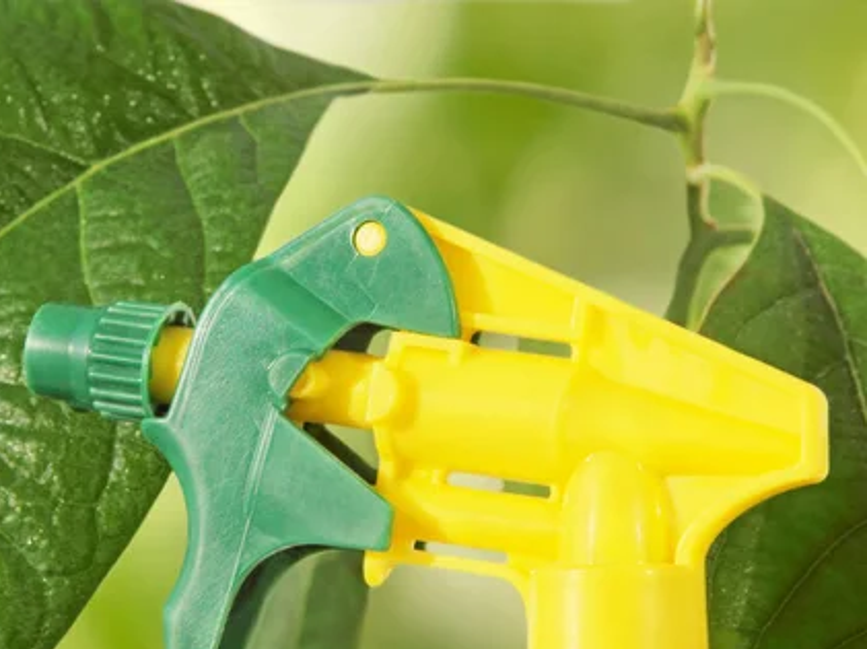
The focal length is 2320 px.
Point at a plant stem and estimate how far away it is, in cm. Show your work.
Position in the image: (544, 93)
Endpoints: (371, 85), (684, 122)
Size in pixels = sqrt((684 - 371)**2 + (122 - 85)**2) = 315 px
True size ~ 5.5 cm
Depth = focal length * true size / size in pixels = 2320 * 5.5 / 315 = 40.5 cm
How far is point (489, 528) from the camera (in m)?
0.33
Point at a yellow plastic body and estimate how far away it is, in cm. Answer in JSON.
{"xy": [592, 462], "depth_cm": 32.2}
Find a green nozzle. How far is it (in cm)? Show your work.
Position in the image: (97, 355)
Endpoints: (23, 367), (192, 322)
Size in pixels = sqrt((192 - 23)**2 + (367 - 322)**2) = 175 px
True size ~ 2.6 cm
Depth = focal length * true size / size in pixels = 2320 * 2.6 / 175 = 34.5 cm
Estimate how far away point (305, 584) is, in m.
0.40
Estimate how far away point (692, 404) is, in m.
0.32
